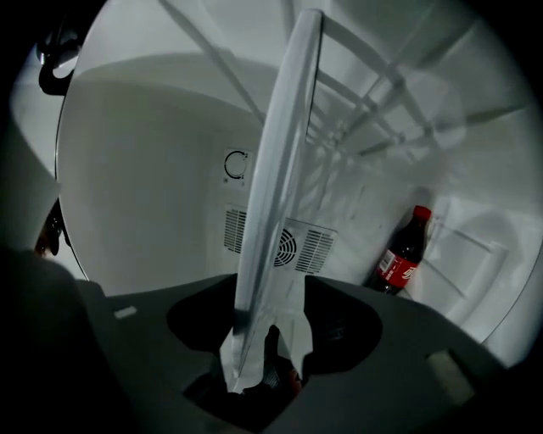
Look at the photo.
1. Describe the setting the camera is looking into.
It is looking into a white, smooth-walled interior with vents, like the inside of a fridge.
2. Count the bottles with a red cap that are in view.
There is one bottle with a red cap.
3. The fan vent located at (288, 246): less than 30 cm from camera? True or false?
True
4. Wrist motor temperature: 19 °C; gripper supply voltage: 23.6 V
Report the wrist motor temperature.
The wrist motor temperature is 19 °C.
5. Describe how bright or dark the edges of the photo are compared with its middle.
The corners are dark, while the middle is brighter.
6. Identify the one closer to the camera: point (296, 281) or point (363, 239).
Point (363, 239)
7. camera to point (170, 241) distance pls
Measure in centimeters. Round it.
15 cm
